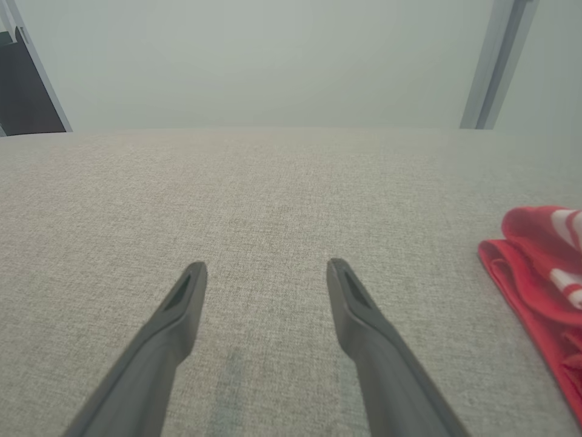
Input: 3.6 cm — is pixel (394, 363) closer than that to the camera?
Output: No.
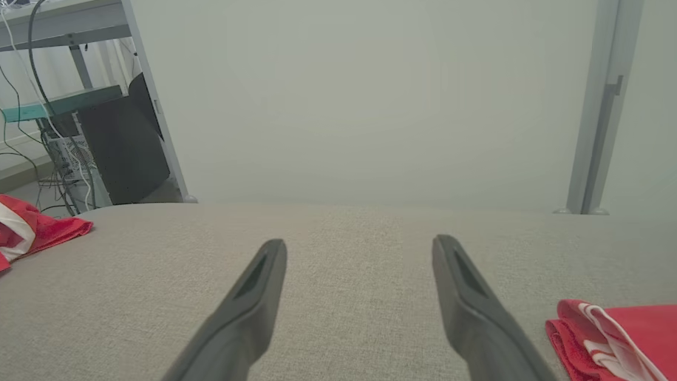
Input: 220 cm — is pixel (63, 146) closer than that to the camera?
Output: Yes.
